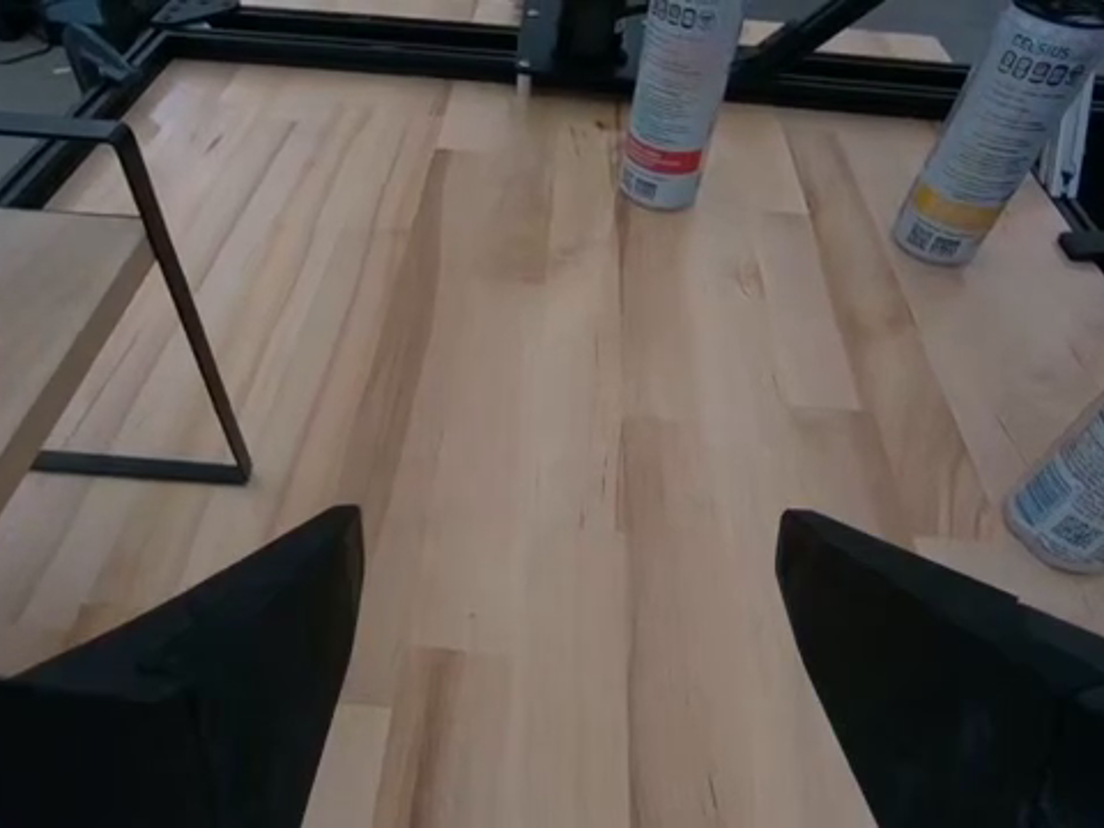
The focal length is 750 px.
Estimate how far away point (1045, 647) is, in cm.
6.6
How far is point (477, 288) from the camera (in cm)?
46.2
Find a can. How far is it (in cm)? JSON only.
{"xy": [1052, 33], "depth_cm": 39.1}
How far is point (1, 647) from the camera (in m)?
0.30
